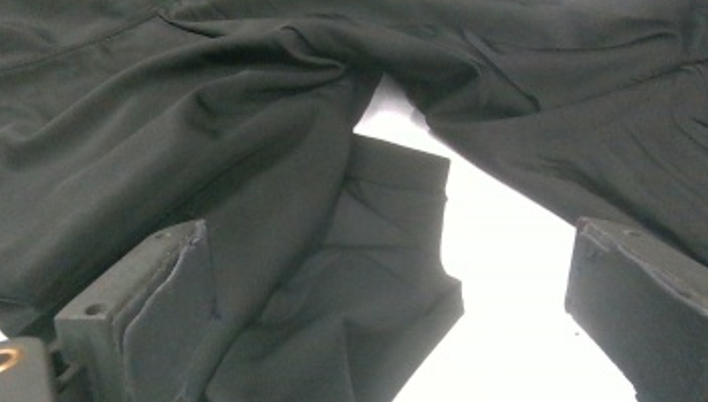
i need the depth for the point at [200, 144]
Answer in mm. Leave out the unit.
158

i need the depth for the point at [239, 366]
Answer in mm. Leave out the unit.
126

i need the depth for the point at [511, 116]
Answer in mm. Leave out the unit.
208

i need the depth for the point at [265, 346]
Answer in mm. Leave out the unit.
132

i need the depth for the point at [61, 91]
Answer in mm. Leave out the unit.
195

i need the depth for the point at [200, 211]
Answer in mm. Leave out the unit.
153

